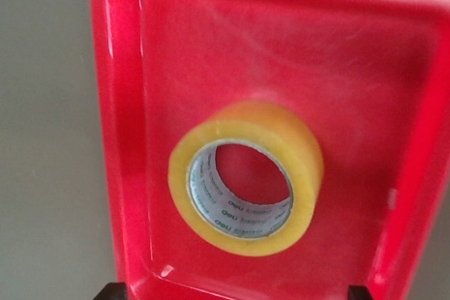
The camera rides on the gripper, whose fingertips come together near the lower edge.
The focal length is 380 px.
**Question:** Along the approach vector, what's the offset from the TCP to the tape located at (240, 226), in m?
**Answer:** 0.140 metres.

